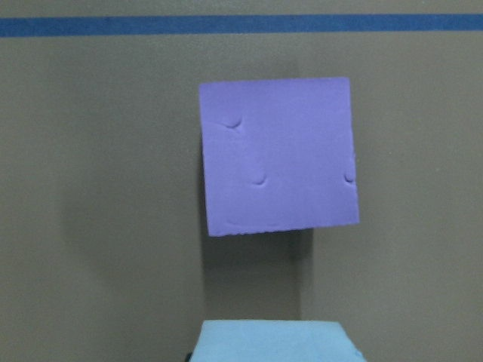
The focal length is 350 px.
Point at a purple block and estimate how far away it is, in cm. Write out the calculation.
Position in the image: (279, 147)
Endpoints: (273, 80), (283, 230)
Span in pixels = √((283 - 273)² + (230 - 80)²) = 150 px
Real span ≈ 5.9 cm
Depth = focal length × real span / span in pixels = 350 × 5.9 / 150 = 13.8 cm
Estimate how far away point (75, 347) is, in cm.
18.9
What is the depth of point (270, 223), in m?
0.136
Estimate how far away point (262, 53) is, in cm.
19.6
